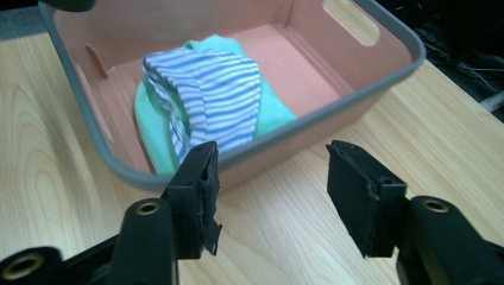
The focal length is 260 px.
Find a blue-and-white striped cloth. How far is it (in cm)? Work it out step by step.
Position in the image: (205, 82)
Edge pixels: (164, 107), (260, 84)
Apparent size = sqrt((260 - 164)**2 + (107 - 84)**2) = 99 px
Actual size ~ 9.1 cm
Depth = focal length * actual size / apparent size = 260 * 9.1 / 99 = 23.9 cm
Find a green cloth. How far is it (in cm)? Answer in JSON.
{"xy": [275, 115], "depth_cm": 23.3}
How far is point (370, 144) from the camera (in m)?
0.275
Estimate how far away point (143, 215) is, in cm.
6.3
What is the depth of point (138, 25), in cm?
25.3
